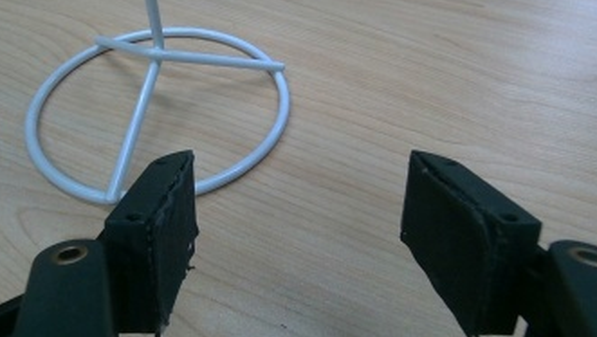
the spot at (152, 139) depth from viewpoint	18.8 centimeters
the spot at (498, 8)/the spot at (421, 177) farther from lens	The spot at (498, 8)
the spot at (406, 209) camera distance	10.7 centimeters
